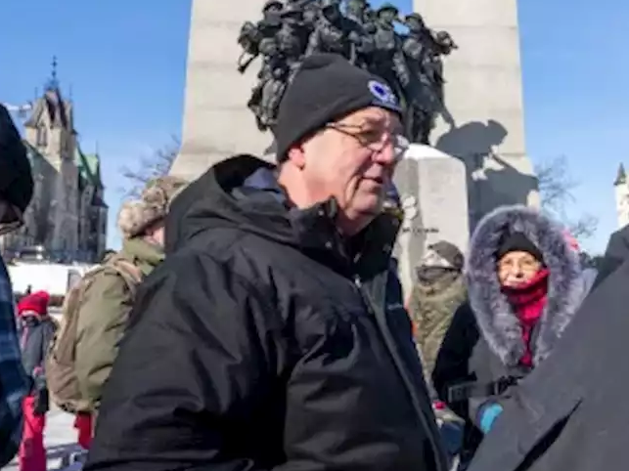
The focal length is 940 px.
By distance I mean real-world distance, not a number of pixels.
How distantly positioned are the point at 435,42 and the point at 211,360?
11393 millimetres

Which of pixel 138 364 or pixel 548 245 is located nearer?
pixel 138 364

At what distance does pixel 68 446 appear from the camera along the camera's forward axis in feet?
29.7

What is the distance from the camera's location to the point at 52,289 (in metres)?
18.2

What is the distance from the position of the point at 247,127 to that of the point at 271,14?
2324 mm

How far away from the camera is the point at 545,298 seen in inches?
155

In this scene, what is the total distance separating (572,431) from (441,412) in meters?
4.86

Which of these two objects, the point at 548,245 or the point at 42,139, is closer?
the point at 548,245

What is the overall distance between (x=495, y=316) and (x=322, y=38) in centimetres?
819

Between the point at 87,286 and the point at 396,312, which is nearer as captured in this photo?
the point at 396,312

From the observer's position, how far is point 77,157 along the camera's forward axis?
72000 millimetres

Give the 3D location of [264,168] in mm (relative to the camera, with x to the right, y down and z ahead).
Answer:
(-107, -147, 2103)

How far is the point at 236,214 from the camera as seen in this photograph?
6.15ft

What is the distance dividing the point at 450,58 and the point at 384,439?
42.5 ft

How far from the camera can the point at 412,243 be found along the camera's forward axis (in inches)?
427

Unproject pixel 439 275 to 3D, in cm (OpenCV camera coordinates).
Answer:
(81, 26, 604)

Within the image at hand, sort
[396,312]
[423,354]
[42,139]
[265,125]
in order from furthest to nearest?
[42,139]
[265,125]
[423,354]
[396,312]

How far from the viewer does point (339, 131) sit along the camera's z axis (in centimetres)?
204

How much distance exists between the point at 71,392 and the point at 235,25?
11143 mm

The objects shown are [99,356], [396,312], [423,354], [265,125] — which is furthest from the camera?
[265,125]

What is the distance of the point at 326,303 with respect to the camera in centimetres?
175

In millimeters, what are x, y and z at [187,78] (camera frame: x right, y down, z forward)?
(-1855, -2318, 14349)

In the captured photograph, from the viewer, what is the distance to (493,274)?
157 inches
